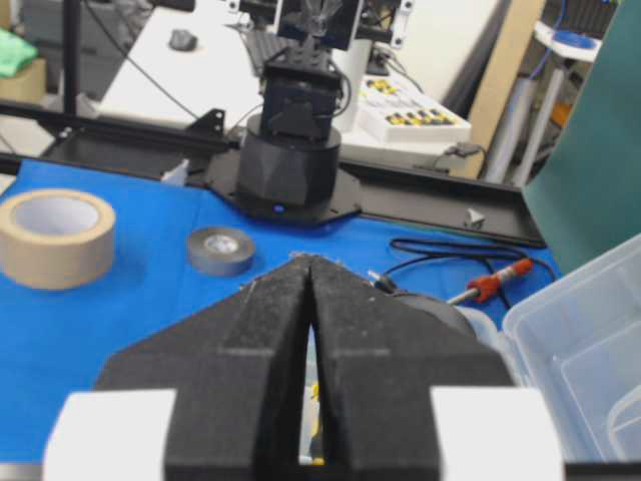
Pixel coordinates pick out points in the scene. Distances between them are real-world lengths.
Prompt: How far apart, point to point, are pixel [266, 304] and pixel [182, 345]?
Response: ~0.9 inches

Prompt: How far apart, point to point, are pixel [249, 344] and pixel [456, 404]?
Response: ~1.2 inches

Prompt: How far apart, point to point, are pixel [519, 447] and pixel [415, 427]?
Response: ~0.5 inches

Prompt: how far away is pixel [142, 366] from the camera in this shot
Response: ~3.3 inches

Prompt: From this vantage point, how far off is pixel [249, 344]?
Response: ~3.7 inches

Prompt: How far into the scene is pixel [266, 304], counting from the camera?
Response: ~4.5 inches

